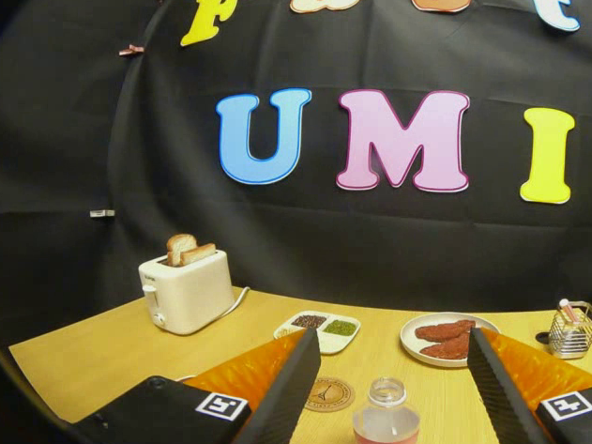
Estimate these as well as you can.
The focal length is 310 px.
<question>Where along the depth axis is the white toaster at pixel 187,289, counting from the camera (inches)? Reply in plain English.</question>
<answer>In camera coordinates, the white toaster at pixel 187,289 has a depth of 23.5 inches.</answer>
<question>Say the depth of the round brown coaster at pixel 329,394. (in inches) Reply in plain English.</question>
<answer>In this image, the depth of the round brown coaster at pixel 329,394 is roughly 14.7 inches.</answer>
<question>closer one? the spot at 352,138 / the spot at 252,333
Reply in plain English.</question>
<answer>Between the spot at 252,333 and the spot at 352,138, the nearer to the camera turns out to be the spot at 252,333.</answer>
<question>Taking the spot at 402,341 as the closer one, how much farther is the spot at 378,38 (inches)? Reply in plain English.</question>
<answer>Along the depth axis, the spot at 378,38 lies beyond the spot at 402,341 by 9.7 inches.</answer>
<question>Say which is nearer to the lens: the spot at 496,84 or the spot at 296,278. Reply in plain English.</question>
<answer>In the comparison between the spot at 496,84 and the spot at 296,278, the closer to the camera is the spot at 496,84.</answer>
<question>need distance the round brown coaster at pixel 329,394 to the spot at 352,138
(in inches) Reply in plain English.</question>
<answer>The vector from the round brown coaster at pixel 329,394 to the spot at 352,138 has a length of 26.0 inches.</answer>
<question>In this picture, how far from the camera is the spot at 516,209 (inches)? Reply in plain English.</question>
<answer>The spot at 516,209 is at a depth of 24.0 inches.</answer>
